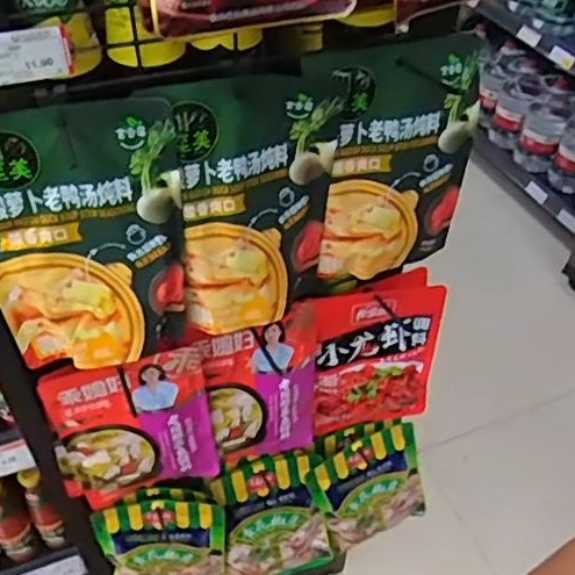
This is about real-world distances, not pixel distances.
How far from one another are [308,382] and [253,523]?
0.903 ft

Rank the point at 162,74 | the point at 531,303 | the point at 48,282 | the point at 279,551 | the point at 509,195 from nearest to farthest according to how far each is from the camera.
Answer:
the point at 162,74
the point at 48,282
the point at 279,551
the point at 531,303
the point at 509,195

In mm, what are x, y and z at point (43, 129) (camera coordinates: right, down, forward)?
(-191, -123, 520)

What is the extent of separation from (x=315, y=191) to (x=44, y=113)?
26.4cm

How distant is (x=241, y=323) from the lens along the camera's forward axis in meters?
0.682

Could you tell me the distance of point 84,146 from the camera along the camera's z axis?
54.1 cm

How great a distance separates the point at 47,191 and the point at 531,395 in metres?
1.555

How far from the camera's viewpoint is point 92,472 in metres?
0.791

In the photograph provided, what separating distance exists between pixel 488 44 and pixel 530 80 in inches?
7.53

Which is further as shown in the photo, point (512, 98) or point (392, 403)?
point (512, 98)

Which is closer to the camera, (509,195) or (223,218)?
(223,218)

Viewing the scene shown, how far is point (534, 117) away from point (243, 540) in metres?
1.741

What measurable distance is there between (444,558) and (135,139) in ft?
4.210

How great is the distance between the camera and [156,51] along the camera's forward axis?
0.527 metres

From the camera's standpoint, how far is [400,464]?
3.361ft

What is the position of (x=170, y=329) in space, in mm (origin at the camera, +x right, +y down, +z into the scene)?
(-120, 43, 672)

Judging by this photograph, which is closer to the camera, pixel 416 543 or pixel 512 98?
pixel 416 543

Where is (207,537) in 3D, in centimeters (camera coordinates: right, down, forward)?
(-11.8, 36.7, 96.1)

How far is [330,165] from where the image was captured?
25.39 inches

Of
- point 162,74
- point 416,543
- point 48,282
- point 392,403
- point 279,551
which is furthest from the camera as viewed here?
point 416,543

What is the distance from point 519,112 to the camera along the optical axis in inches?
89.23

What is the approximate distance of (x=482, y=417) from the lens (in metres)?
1.738

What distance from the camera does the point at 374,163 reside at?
0.650 metres
